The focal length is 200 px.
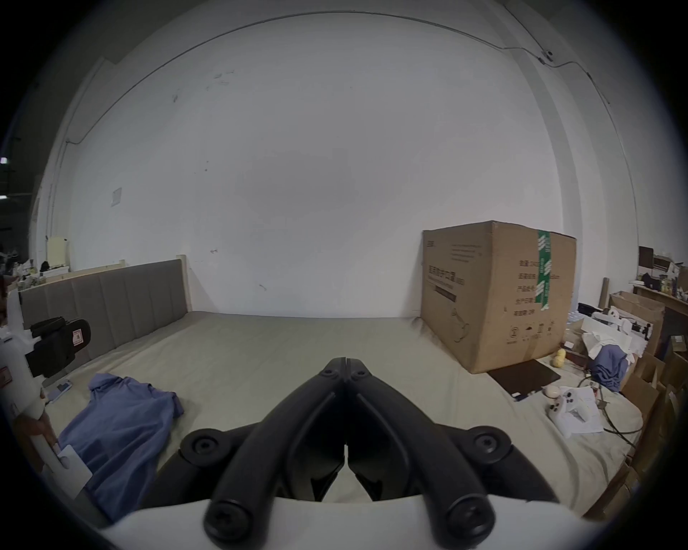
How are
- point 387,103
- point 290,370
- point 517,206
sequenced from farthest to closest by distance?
point 517,206 > point 387,103 > point 290,370

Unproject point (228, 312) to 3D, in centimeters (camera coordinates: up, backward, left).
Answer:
(-23.9, -116.3, 73.5)

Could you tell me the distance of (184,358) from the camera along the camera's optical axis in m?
0.578

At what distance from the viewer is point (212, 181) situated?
104.0 cm

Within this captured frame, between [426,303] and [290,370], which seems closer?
[290,370]

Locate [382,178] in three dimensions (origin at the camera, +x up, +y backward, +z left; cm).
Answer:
(53.5, -103.7, -21.3)

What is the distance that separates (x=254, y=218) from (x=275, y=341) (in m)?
0.704

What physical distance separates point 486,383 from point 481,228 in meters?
0.483

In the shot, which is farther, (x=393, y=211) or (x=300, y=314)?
(x=300, y=314)

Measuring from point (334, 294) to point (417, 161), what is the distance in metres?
0.906

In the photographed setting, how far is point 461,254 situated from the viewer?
66.9 centimetres

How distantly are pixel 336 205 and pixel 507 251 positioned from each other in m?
0.846

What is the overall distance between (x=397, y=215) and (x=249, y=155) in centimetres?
95.7

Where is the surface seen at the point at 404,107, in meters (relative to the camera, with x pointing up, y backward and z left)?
(1.042, -0.949, -0.377)

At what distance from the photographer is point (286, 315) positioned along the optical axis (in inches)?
46.10

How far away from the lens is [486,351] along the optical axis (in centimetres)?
52.8

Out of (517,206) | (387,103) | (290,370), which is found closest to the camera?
(290,370)

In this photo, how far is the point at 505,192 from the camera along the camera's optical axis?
3.297 feet

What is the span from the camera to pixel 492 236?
482 mm

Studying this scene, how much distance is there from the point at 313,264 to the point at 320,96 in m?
1.077

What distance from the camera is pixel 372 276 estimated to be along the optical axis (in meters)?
1.122

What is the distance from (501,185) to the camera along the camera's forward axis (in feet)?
3.281
